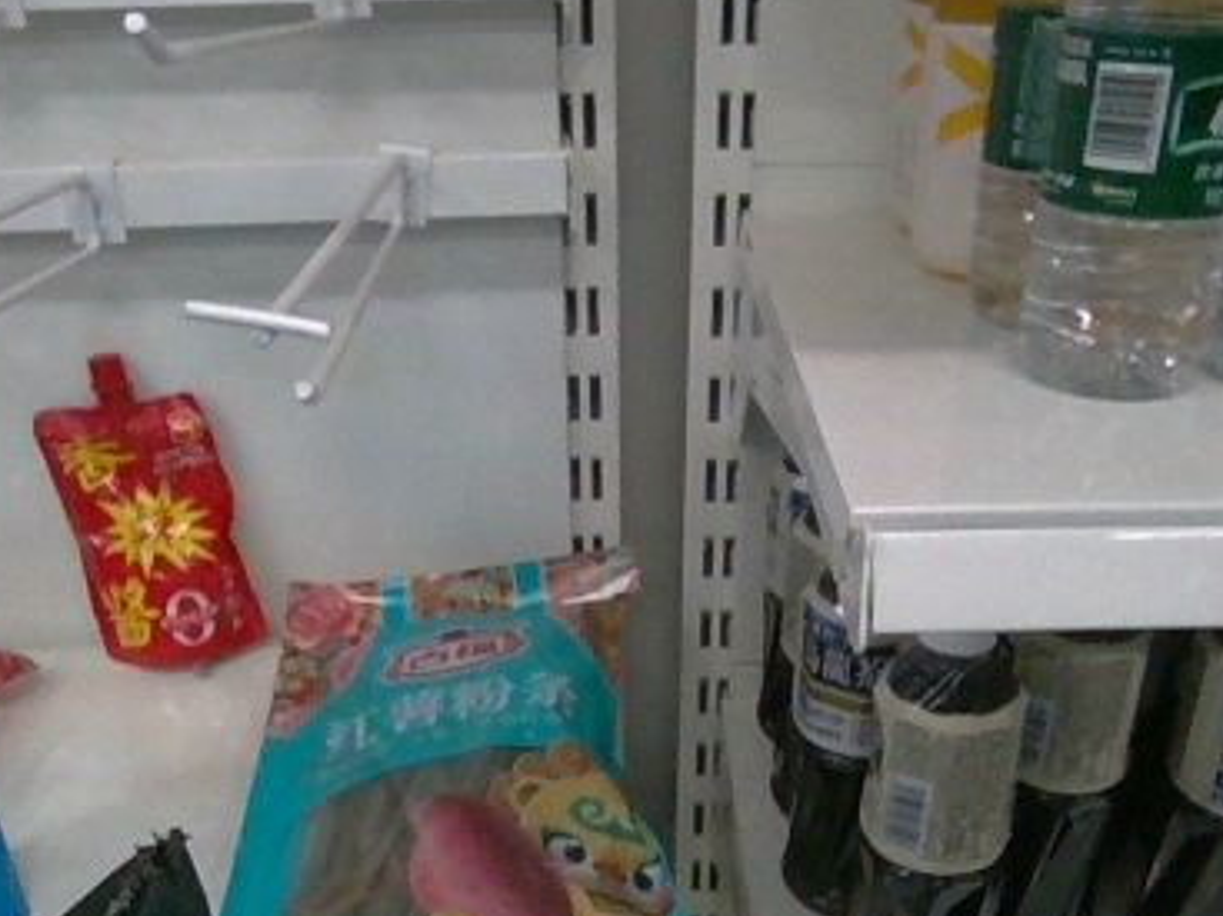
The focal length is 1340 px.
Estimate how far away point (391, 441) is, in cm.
73.6
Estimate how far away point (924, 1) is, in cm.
54.8
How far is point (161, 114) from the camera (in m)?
0.627
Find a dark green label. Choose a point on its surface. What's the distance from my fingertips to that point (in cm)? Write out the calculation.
Where the fingertips would meet: pixel (734, 907), depth ≈ 10.0 cm
Dark green label: pixel (1161, 101), depth ≈ 40.2 cm
Forward = object depth − fingertip depth = 40.2 − 10.0 = 30.2 cm
Right of the fingertips ≈ 15.6 cm
Down from the fingertips ≈ -17.6 cm
Distance = √(forward² + right² + down²) = √(30.2² + 15.6² + (-17.6)²) = 38.3 cm
